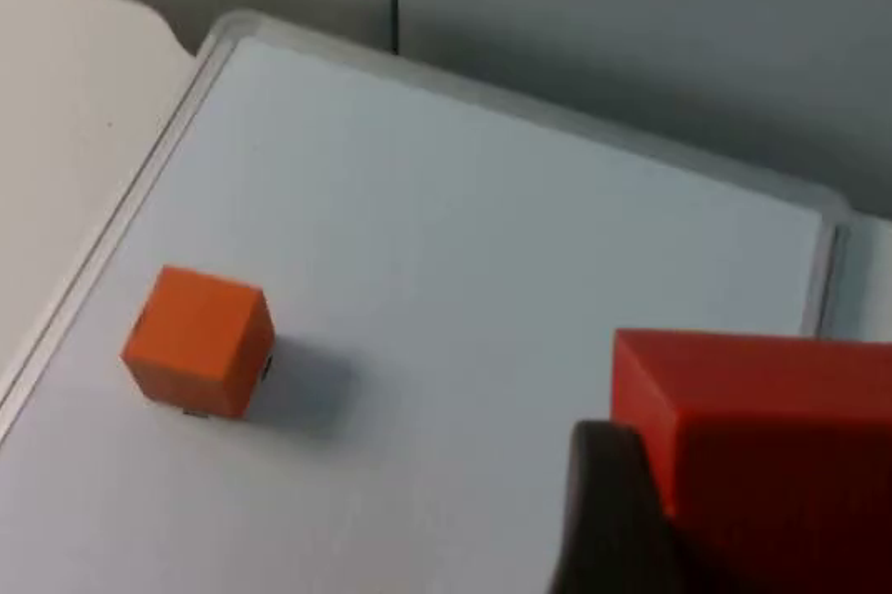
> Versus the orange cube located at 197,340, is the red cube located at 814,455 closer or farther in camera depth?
closer
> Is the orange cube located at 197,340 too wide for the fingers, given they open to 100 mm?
no
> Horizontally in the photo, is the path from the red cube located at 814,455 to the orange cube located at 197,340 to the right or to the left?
left
